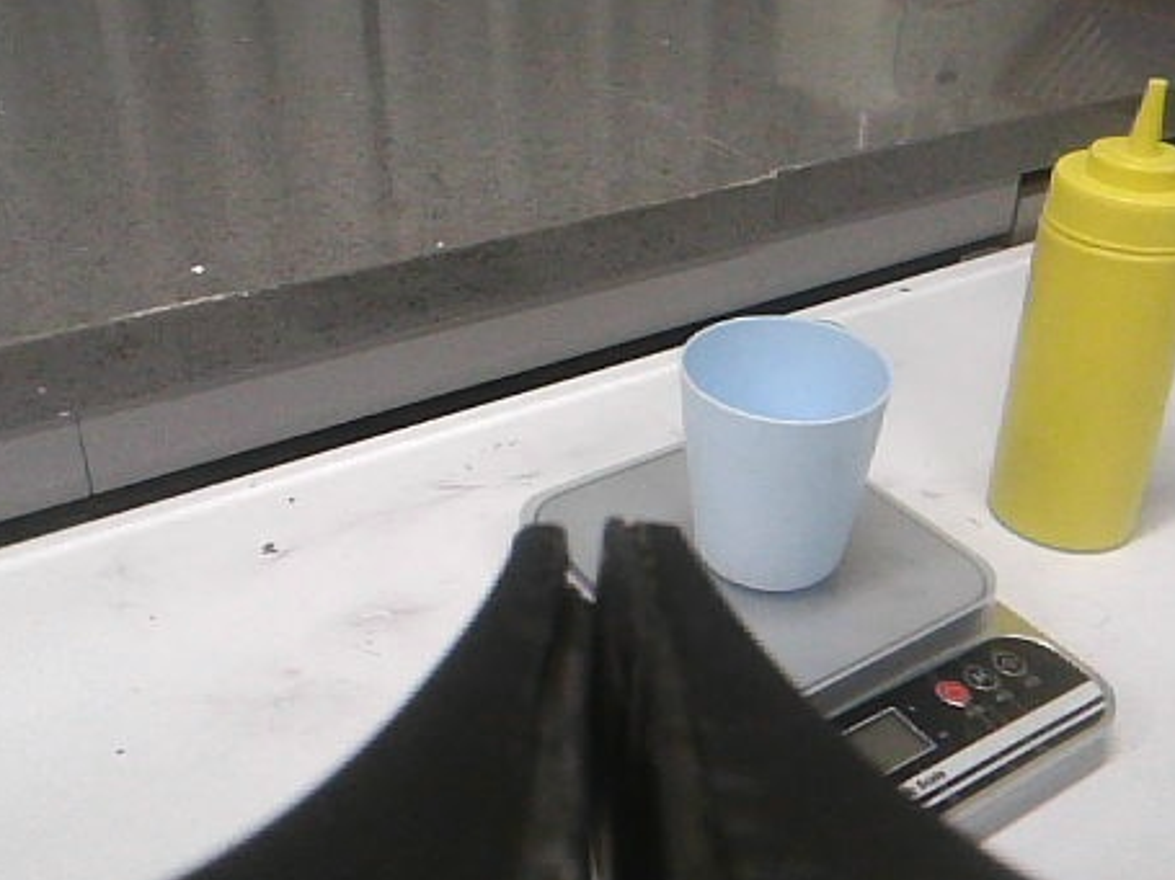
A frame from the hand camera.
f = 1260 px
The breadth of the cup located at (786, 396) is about 6.4 cm.
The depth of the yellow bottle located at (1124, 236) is 49.5 cm.
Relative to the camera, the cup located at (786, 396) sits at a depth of 48.7 cm.
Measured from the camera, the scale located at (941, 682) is 45.7 cm away.
